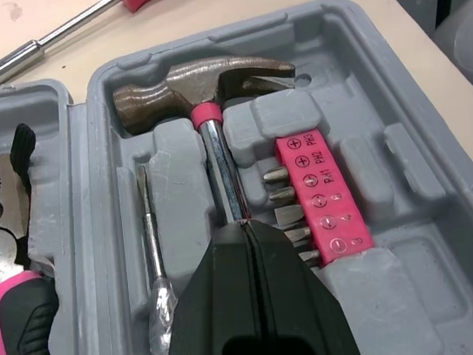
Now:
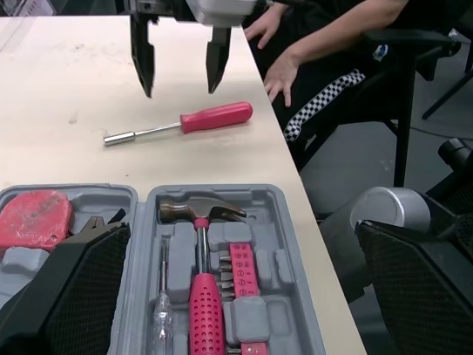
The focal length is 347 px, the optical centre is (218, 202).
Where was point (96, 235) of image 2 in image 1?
on the gripper
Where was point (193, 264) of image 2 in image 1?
[210, 205]
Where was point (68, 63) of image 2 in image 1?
out of view
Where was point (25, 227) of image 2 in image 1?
out of view
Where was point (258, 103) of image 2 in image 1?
out of view
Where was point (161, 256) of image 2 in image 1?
[140, 202]
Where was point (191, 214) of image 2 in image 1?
[180, 101]
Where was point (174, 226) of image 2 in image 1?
[153, 134]
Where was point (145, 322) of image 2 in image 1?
out of view
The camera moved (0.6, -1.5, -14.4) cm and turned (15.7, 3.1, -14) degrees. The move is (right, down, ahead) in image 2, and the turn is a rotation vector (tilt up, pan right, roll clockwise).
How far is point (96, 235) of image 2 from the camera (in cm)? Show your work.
Match in image 1: it moves with the camera, so can't triangulate
Estimated depth ≈ 8.1 cm
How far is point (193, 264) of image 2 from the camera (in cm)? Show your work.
Match in image 1: (210, 205)
Lens distortion: small
Corrected for the turn = (210, 205) rotated by (-15.7, -3.1, 14) degrees = (178, 297)
Parallax in y = 297 - 264 = 33 px
Pixels from centre = 297 - 202 = 95 px
Depth = (focal length · move down - pixels from centre · move ahead) / parallax = (347 · (-1.5) - 95 · (-14.4)) / 33 = (-520.5 - (-1368)) / 33 = 847.5 / 33 = 25.7 cm
